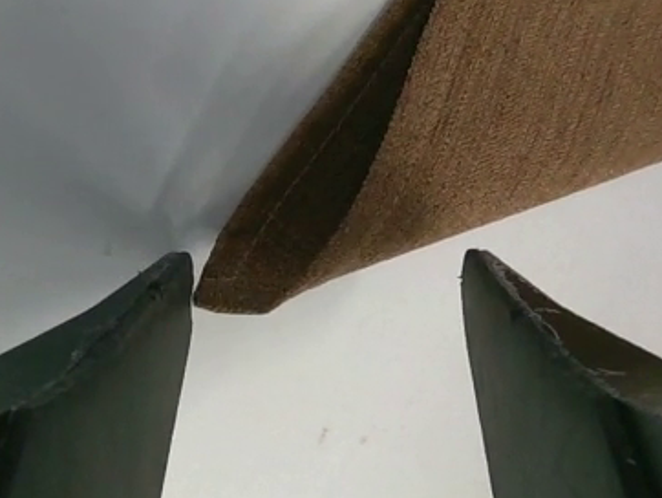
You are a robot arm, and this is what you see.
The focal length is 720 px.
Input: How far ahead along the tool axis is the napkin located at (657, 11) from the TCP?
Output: approx. 3 inches
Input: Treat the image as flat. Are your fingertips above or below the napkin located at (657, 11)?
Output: below
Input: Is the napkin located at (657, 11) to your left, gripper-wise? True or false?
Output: false
